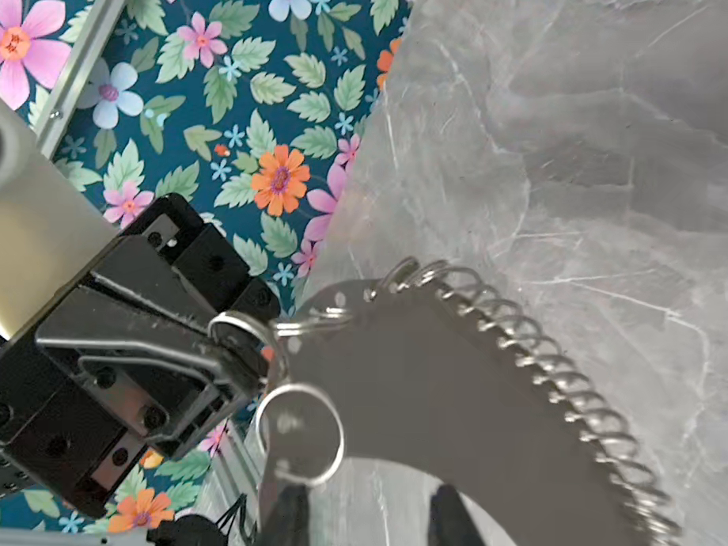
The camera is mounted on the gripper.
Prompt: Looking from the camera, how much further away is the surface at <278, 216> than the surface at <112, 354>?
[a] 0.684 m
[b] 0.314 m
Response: [a] 0.684 m

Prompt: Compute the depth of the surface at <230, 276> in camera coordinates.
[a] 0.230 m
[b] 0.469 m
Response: [a] 0.230 m

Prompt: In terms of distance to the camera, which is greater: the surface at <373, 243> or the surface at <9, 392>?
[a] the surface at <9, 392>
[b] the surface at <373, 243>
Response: [b] the surface at <373, 243>

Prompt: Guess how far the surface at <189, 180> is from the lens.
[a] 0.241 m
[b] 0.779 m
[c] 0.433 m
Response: [b] 0.779 m

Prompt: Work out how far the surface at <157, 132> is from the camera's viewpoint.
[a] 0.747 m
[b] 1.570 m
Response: [a] 0.747 m

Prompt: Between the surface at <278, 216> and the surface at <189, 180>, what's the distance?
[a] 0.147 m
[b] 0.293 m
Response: [a] 0.147 m

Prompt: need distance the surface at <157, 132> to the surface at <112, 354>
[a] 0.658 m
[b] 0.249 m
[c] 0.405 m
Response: [a] 0.658 m

